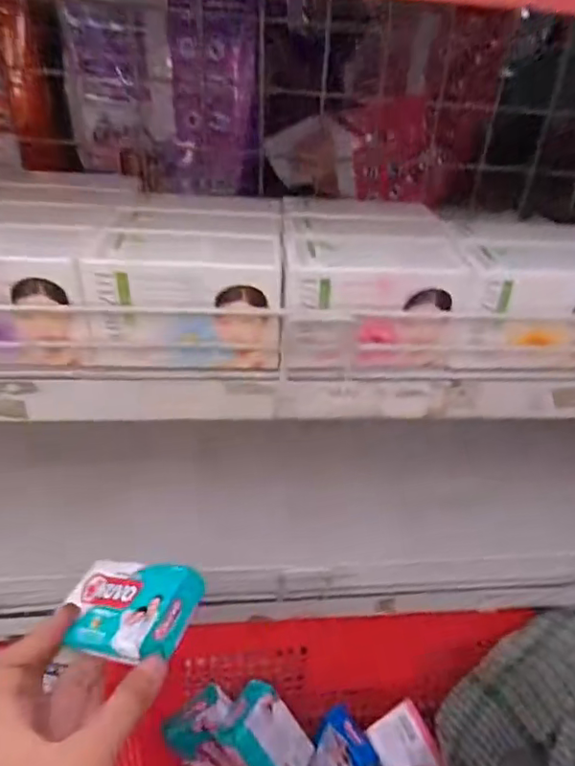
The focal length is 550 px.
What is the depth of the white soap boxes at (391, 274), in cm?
32.3
